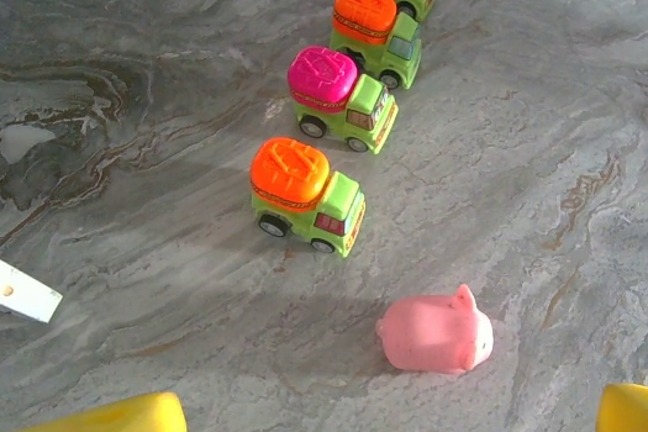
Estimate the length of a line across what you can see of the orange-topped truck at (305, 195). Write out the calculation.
Physical size ≈ 3.5 cm
Edges: (294, 231), (320, 152)
Size in the image = √((320 - 294)² + (231 - 152)²) = 83 px
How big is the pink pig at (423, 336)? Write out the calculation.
Physical size ≈ 4.4 cm
Edges: (383, 346), (490, 322)
Size in the image = √((490 - 383)² + (346 - 322)²) = 110 px
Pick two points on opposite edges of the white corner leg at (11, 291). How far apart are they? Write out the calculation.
Physical size ≈ 1.4 cm
Edges: (2, 310), (22, 271)
Size in the image = √((22 - 2)² + (310 - 271)²) = 44 px
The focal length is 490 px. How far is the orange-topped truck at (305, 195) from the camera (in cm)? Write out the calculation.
Depth = focal length × physical size / size in the image = 490 × 3.5 / 83 = 20.7 cm
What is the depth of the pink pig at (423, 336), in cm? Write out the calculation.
Depth = focal length × physical size / size in the image = 490 × 4.4 / 110 = 19.6 cm
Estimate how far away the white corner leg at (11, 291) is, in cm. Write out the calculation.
Depth = focal length × physical size / size in the image = 490 × 1.4 / 44 = 15.6 cm
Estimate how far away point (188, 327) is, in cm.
19.3
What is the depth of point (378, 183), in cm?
23.4
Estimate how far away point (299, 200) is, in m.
0.188
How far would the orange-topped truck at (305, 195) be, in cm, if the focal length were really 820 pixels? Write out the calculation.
Depth = focal length × physical size / size in the image = 820 × 3.5 / 83 = 34.6 cm
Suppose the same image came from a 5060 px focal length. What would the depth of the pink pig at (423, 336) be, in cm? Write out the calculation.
Depth = focal length × physical size / size in the image = 5060 × 4.4 / 110 = 202.4 cm
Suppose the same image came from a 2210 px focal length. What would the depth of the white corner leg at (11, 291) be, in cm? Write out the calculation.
Depth = focal length × physical size / size in the image = 2210 × 1.4 / 44 = 70.3 cm
